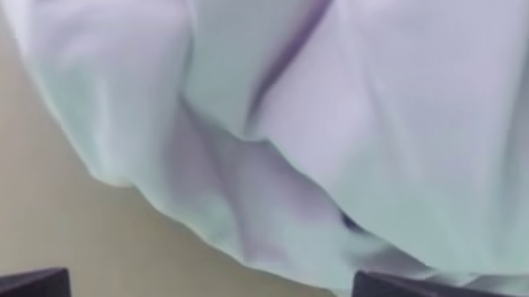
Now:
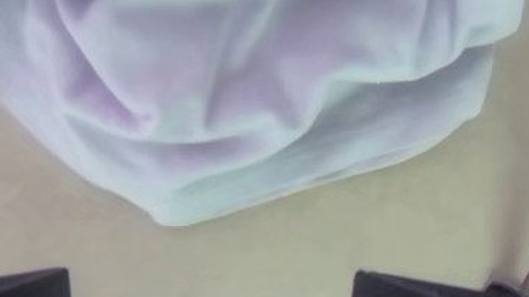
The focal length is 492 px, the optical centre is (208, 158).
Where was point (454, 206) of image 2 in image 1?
out of view
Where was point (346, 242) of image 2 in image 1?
out of view
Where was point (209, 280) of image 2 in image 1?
out of view
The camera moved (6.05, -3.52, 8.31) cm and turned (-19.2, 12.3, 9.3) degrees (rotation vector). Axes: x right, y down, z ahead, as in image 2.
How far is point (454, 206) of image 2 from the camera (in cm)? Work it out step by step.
Match in image 1: out of view, so can't triangulate
Depth by eye ≈ 24.6 cm
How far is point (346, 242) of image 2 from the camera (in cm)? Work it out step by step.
Match in image 1: out of view, so can't triangulate
Depth by eye ≈ 23.0 cm
